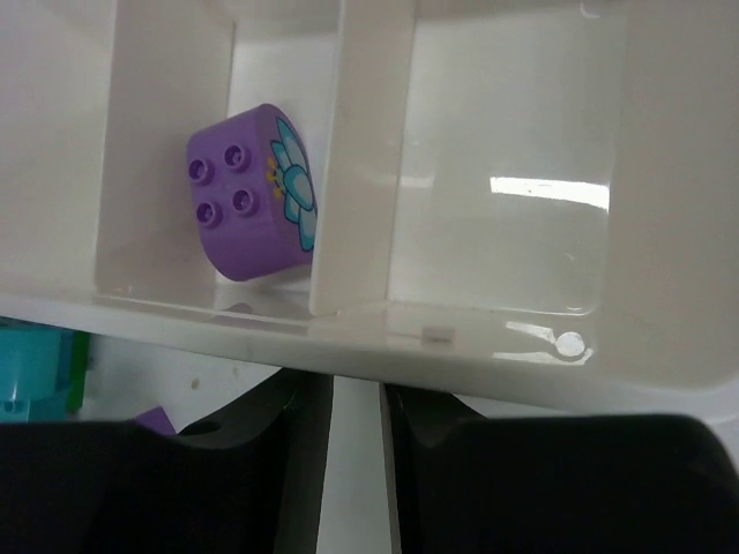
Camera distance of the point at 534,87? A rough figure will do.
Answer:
Depth: 17cm.
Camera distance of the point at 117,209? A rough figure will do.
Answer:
Depth: 16cm.
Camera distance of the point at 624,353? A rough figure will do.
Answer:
Depth: 16cm.
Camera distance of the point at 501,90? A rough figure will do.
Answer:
Depth: 17cm.
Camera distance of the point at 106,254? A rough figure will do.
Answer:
Depth: 16cm.
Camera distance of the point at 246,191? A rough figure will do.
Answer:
Depth: 16cm.
